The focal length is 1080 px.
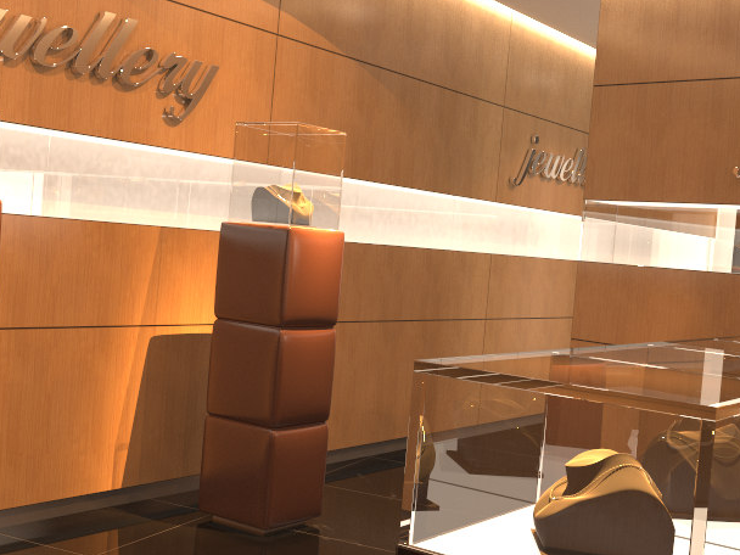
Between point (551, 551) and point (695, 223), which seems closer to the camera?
point (551, 551)

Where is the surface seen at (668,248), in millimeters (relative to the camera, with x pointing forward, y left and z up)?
(6705, -1831, 177)

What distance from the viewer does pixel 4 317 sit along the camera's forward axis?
4.78 m

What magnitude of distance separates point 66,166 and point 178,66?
2.81 feet

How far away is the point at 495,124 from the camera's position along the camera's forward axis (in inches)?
330

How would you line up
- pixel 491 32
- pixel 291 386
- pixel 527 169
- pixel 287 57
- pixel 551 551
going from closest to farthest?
pixel 551 551, pixel 291 386, pixel 287 57, pixel 491 32, pixel 527 169

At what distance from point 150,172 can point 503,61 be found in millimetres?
3810

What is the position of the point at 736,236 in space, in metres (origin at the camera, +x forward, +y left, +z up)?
(6.40, -2.14, 0.24)

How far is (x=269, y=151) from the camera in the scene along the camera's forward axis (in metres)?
5.25

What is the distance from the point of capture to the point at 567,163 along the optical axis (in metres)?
9.47

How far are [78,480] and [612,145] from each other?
3931mm

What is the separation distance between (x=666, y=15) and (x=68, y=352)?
13.7 ft

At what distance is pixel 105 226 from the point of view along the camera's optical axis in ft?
17.1

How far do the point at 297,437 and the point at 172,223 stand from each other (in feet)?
4.26

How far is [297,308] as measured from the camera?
17.1 feet

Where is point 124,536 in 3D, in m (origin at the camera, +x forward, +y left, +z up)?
(4.99, 1.14, -1.20)

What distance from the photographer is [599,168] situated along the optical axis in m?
7.07

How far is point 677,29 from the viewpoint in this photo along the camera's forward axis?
6.71m

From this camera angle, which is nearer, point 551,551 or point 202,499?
point 551,551

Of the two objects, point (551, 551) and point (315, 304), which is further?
point (315, 304)

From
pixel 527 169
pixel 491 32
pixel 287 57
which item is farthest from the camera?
pixel 527 169

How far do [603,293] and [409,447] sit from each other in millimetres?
5051

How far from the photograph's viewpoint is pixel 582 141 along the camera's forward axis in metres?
9.70
